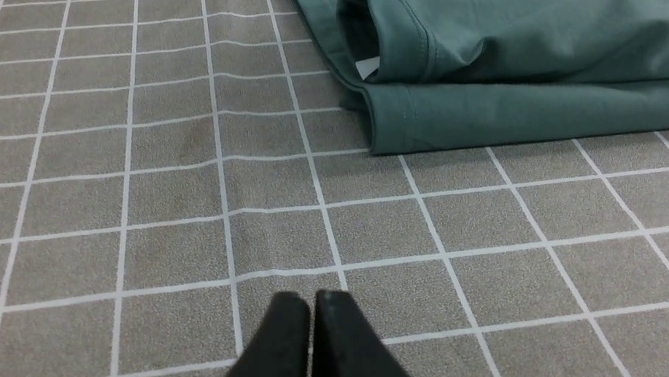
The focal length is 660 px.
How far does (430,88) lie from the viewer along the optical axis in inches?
13.55

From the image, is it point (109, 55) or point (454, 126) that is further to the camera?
point (109, 55)

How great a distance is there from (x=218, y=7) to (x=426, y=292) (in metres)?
0.282

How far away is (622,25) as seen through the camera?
34.9 cm

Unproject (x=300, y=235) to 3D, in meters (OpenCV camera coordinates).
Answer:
(-0.016, 0.022, 0.306)

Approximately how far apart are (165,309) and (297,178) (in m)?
0.098

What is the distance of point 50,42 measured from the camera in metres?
0.426

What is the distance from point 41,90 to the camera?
386 mm

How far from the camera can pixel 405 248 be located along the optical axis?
0.302 metres

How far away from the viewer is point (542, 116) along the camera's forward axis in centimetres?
35.1

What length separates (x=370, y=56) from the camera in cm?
37.9

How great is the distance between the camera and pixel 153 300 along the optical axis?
276 millimetres

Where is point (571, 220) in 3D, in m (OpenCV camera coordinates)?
(0.112, 0.015, 0.321)

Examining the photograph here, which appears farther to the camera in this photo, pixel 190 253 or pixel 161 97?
pixel 161 97

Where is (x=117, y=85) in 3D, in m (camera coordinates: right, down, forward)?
(-0.131, -0.062, 0.392)

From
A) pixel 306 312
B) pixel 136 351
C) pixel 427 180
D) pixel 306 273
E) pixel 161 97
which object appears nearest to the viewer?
pixel 306 312

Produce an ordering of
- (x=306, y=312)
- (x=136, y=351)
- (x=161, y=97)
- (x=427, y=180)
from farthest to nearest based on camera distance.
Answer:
(x=161, y=97) > (x=427, y=180) > (x=136, y=351) > (x=306, y=312)

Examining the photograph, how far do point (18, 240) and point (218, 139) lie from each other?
0.371 ft

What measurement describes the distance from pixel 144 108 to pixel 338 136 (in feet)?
0.375

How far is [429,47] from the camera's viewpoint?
338mm

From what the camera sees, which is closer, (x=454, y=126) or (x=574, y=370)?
(x=574, y=370)

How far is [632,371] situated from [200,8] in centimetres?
35.5

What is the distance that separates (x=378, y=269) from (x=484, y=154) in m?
0.102
